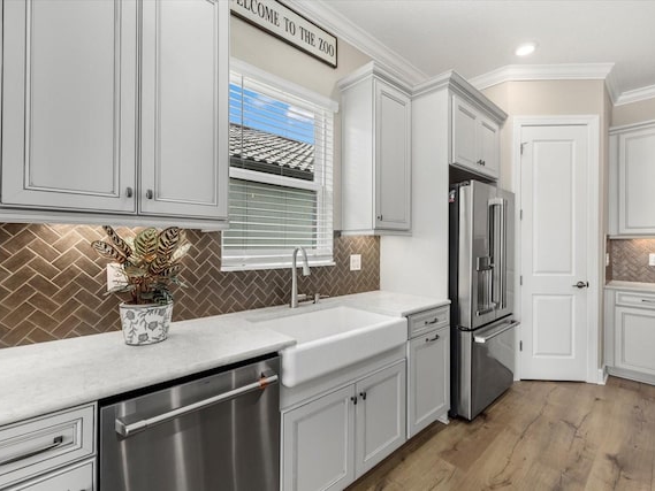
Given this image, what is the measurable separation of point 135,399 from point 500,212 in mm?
2791

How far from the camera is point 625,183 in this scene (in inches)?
137

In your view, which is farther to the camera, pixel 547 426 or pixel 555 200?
pixel 555 200

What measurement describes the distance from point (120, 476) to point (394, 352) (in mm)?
1434

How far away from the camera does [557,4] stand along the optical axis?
238 cm

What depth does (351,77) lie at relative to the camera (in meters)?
2.42

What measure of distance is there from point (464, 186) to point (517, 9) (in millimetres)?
1301

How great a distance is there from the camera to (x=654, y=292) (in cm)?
313

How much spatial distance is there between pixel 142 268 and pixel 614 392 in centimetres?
388

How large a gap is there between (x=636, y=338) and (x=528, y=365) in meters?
1.03

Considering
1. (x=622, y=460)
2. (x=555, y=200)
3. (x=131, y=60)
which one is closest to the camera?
(x=131, y=60)

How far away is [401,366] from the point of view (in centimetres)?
205

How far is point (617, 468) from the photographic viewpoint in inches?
80.2

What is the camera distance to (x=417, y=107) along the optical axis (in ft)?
8.71

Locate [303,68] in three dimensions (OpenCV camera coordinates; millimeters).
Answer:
(-169, -1216, 2315)

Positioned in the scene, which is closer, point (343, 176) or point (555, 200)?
point (343, 176)

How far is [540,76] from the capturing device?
3277 mm

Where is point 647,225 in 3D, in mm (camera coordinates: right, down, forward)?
(3108, -190, 3361)

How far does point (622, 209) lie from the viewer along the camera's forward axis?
350cm

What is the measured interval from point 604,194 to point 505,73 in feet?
5.05

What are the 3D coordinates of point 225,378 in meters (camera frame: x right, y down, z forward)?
(-0.37, 0.48, 1.21)

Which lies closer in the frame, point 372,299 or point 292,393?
point 292,393

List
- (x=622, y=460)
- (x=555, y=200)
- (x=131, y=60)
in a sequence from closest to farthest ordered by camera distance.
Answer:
(x=131, y=60) → (x=622, y=460) → (x=555, y=200)
